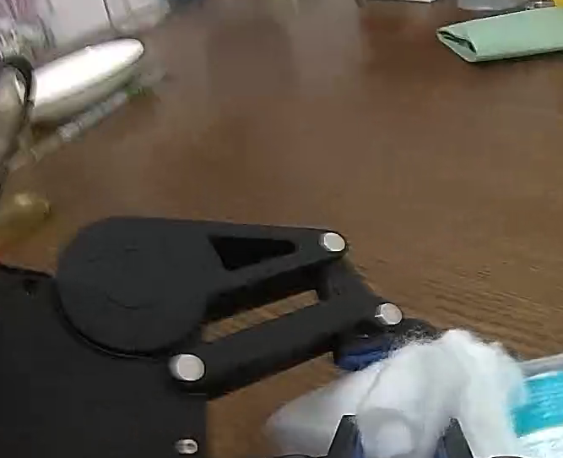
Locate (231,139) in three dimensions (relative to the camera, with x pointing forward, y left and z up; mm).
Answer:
(470, 38, 68)

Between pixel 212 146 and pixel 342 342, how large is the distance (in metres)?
0.318

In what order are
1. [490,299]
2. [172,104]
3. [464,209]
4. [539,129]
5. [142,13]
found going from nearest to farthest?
[490,299] < [464,209] < [539,129] < [172,104] < [142,13]

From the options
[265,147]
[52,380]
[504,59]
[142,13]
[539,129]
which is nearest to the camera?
[52,380]

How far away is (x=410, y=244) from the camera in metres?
0.306

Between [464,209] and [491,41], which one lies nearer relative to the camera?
[464,209]

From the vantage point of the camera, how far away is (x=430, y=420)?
119 mm

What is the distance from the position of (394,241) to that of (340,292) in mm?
144

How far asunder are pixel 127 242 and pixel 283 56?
19.50 inches

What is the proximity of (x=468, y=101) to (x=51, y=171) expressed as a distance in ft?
1.139

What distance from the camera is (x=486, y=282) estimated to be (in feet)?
0.881

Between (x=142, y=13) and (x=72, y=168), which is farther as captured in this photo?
(x=142, y=13)

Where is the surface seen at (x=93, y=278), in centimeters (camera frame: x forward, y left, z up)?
(15.2, 4.8, -1.2)

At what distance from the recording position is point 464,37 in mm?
506

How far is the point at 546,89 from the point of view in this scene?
42.7 centimetres

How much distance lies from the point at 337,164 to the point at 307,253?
0.224 metres

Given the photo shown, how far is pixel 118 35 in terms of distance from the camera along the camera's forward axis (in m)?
0.933

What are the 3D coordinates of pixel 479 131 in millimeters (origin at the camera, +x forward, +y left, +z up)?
(391, -127, 65)

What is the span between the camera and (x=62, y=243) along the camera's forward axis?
0.402 metres

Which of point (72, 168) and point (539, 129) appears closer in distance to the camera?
point (539, 129)

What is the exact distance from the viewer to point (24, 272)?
0.146m

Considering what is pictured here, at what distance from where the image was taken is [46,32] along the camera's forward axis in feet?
6.728

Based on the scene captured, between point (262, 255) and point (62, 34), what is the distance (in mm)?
2055
